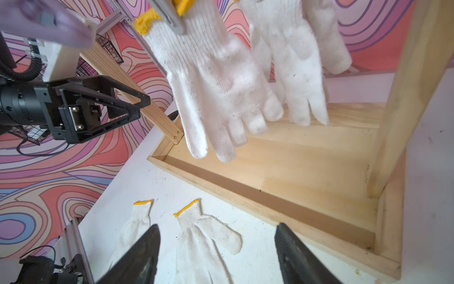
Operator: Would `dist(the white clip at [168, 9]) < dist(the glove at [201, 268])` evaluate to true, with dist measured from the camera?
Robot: yes
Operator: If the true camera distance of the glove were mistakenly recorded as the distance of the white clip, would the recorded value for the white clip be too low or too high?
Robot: too high
